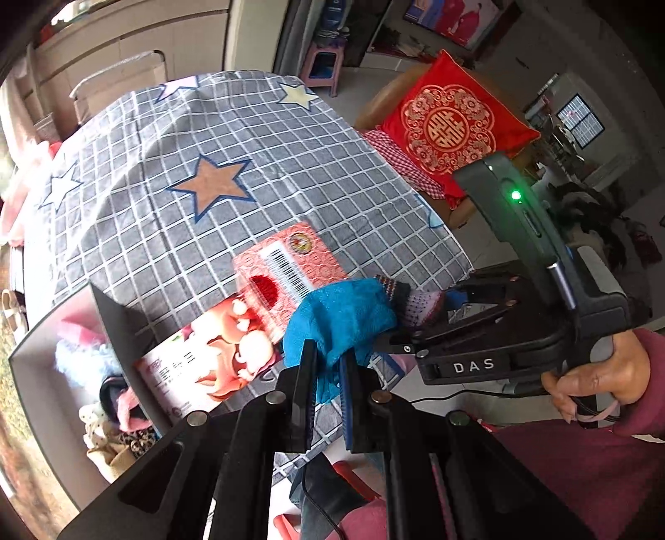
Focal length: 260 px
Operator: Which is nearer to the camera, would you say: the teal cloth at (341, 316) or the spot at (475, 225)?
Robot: The teal cloth at (341, 316) is nearer.
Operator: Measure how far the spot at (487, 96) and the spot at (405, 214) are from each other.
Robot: About 498 millimeters.
